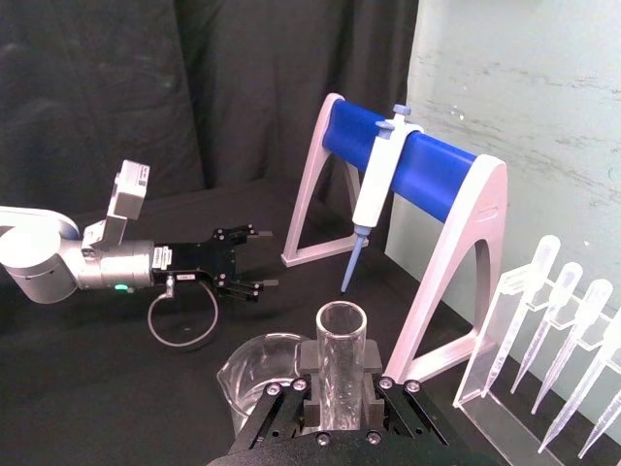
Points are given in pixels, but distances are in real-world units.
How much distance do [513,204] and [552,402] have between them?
412 millimetres

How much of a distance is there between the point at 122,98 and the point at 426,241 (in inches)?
30.12

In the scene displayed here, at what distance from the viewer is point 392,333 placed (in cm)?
52.6

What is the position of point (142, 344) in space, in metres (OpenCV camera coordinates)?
(-0.218, 0.143, 0.493)

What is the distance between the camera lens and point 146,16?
654 mm

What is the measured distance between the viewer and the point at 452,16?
76.1cm

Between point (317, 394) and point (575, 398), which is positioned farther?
point (575, 398)

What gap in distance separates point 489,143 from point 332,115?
0.390 m

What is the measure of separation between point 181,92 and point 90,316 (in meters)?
0.449

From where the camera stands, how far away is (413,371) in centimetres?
45.8

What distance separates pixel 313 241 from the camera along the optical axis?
0.717m

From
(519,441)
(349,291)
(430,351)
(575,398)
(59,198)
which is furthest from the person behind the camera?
(59,198)

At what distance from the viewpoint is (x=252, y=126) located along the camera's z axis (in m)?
0.856

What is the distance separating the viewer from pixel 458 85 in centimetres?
78.7

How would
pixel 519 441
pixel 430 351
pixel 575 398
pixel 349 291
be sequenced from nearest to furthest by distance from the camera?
1. pixel 575 398
2. pixel 519 441
3. pixel 430 351
4. pixel 349 291

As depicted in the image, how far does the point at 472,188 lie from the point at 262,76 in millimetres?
604

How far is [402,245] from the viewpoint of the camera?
1093 mm

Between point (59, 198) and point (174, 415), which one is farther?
point (59, 198)

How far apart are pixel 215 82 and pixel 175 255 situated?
18.35 inches

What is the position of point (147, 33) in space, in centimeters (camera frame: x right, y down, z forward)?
(-28.6, -35.4, 66.8)

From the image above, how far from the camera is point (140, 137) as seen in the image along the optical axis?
0.755 m

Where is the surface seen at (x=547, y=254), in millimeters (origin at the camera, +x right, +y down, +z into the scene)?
(192, 17, 307)

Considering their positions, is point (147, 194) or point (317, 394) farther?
point (147, 194)
